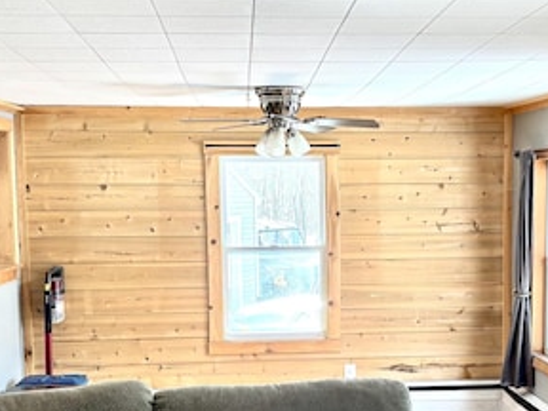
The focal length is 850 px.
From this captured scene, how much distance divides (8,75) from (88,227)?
2015 millimetres

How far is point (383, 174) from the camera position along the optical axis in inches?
256

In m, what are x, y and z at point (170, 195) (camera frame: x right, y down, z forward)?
(-0.77, -0.07, 6.50)

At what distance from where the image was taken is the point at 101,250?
649cm

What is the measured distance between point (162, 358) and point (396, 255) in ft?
6.43

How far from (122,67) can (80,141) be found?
7.43 feet

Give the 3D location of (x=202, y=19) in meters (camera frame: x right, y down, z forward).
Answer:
(-0.25, -0.66, 3.17)

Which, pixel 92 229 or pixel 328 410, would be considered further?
pixel 92 229

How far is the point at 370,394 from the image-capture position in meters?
3.07

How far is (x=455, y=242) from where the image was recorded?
257 inches

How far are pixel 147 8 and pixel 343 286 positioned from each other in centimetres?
389

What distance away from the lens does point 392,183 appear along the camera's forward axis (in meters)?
6.52

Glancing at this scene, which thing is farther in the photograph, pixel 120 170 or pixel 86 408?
pixel 120 170

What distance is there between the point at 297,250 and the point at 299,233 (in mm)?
133

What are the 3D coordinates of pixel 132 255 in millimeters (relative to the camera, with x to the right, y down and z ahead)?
(-1059, 388, 6497)

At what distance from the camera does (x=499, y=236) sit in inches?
258

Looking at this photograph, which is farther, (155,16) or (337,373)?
(337,373)

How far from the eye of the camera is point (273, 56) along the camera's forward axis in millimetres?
3982

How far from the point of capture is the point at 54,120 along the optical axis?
6465 millimetres

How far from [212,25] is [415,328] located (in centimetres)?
389

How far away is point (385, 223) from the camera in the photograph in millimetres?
6526
